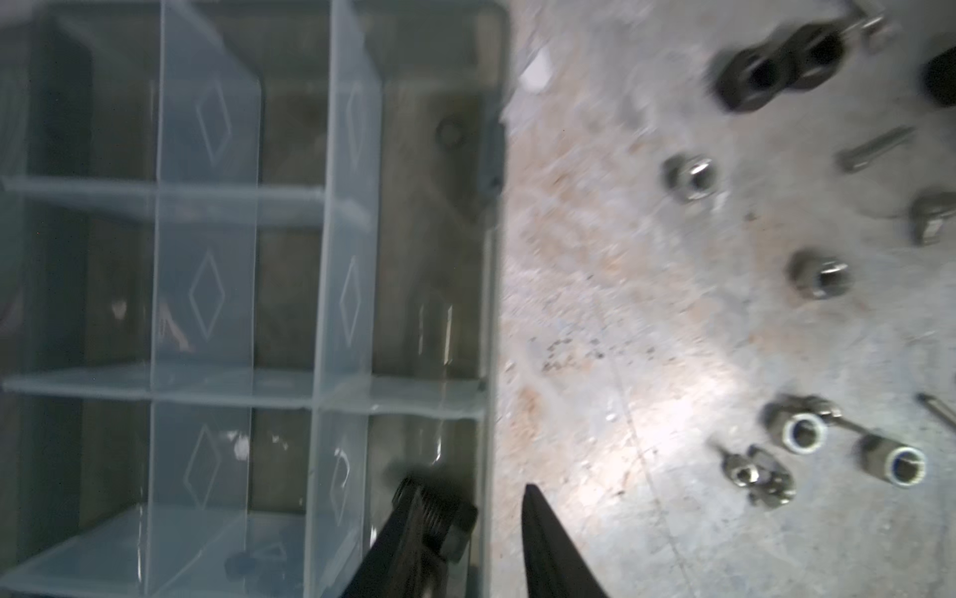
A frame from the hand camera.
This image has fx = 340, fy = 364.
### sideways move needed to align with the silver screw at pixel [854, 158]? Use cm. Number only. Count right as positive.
18.6

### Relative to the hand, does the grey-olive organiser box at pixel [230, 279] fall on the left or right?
left

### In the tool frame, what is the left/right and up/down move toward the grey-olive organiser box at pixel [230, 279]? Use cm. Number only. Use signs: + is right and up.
(-11.7, 2.4)

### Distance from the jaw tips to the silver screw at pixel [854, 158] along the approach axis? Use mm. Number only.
113

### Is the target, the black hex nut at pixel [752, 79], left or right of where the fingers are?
right

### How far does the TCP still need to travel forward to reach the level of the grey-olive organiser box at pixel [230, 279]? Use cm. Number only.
8.7

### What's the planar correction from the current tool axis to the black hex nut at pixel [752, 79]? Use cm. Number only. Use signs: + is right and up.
(12.9, 10.4)

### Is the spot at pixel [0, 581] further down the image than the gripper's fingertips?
Yes.

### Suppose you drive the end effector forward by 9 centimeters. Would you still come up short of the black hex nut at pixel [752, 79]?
Yes.

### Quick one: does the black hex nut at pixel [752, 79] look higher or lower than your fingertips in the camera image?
Higher.

